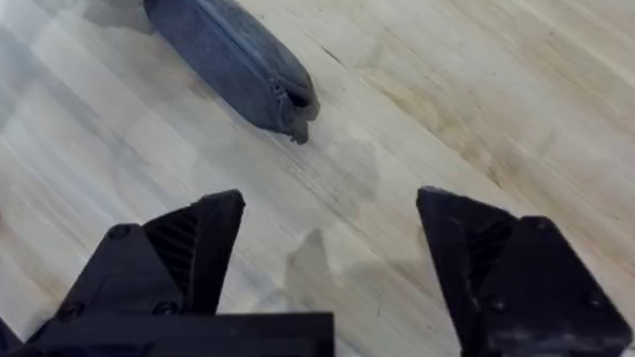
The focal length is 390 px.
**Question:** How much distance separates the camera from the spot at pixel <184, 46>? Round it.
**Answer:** ~16 in

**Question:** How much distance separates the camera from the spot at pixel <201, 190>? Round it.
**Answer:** ~17 in

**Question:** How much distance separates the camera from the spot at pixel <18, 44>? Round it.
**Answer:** ~19 in

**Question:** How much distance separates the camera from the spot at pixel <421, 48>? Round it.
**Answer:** ~17 in

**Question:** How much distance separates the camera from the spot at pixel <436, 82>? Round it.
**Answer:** ~17 in

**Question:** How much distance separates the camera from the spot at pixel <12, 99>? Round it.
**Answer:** ~18 in

